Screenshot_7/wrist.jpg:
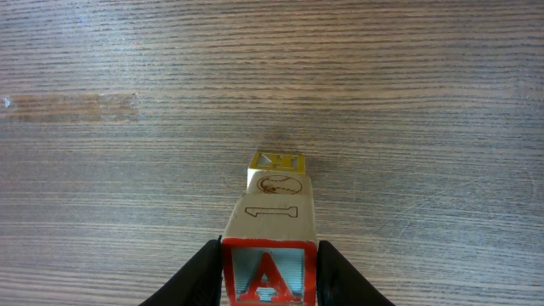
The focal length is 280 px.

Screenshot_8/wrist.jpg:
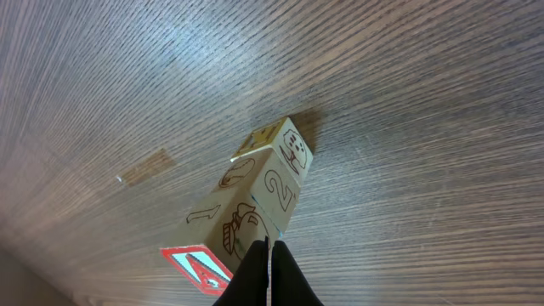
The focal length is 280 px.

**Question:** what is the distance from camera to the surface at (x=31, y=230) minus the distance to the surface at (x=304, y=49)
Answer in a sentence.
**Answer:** The offset in depth of the surface at (x=31, y=230) relative to the surface at (x=304, y=49) is 353 millimeters.

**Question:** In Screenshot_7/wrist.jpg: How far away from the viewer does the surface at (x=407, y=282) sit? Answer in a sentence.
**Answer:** Looking through the camera, the surface at (x=407, y=282) is about 190 millimeters away.

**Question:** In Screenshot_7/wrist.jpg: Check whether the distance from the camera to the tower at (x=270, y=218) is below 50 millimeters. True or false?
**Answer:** False.

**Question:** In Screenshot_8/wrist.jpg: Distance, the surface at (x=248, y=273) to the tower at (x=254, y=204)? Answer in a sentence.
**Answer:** The surface at (x=248, y=273) and the tower at (x=254, y=204) sit about 47 millimeters from each other.

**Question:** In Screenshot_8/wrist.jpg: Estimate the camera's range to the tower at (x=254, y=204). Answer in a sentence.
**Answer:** The scene depth at the tower at (x=254, y=204) is 114 millimeters.

